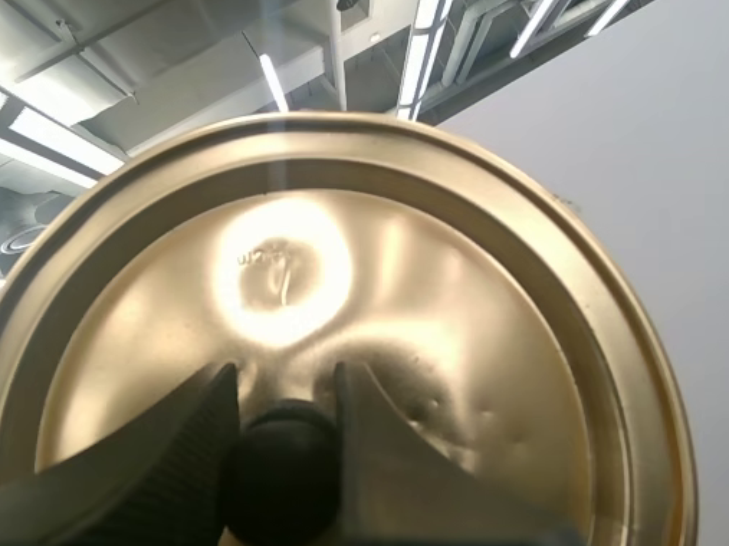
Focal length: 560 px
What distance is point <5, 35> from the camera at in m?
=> about 1.93 m
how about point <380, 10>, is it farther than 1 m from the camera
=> yes
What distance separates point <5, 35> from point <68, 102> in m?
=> about 0.45 m
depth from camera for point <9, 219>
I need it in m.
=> about 3.19 m
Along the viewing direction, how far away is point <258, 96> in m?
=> about 3.27 m
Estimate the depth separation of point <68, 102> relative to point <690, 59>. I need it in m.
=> about 1.83 m
